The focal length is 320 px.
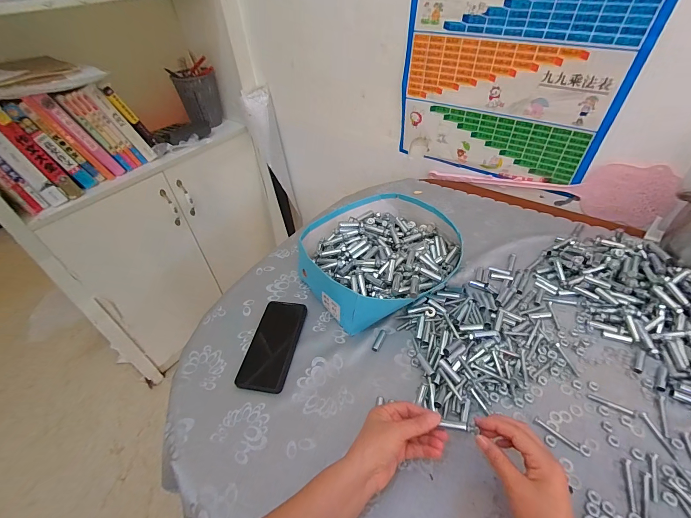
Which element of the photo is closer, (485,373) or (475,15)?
(485,373)

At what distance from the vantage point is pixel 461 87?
0.765 metres

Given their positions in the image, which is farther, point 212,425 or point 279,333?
point 279,333

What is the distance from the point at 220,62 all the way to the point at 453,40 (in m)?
0.798

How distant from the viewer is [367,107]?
0.973 m

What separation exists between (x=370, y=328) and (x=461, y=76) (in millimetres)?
620

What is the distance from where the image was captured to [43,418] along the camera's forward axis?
1.226 m

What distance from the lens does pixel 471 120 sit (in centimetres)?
79.6

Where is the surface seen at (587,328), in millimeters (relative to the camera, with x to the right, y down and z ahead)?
(404, 116, 540)

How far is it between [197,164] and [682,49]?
1.225 metres

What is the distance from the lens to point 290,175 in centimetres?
136.2

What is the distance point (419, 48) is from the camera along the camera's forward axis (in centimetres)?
77.4

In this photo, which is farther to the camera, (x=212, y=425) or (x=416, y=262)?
(x=416, y=262)

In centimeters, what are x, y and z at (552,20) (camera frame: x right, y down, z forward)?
(39.1, -45.1, 61.2)

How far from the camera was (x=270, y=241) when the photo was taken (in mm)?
1454

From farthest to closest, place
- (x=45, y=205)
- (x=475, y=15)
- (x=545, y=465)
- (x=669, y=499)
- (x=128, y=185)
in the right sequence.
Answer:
(x=128, y=185), (x=45, y=205), (x=475, y=15), (x=669, y=499), (x=545, y=465)

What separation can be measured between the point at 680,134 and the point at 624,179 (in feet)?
0.356

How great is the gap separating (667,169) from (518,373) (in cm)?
51.8

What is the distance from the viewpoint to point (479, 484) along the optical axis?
1.301 ft

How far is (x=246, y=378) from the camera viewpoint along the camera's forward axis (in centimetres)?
51.1

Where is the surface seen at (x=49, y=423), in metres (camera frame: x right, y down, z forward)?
(-1.100, 0.614, 1.203)

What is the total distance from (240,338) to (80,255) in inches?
28.85

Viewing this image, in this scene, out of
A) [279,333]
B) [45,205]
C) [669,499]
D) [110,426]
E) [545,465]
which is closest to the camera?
[545,465]
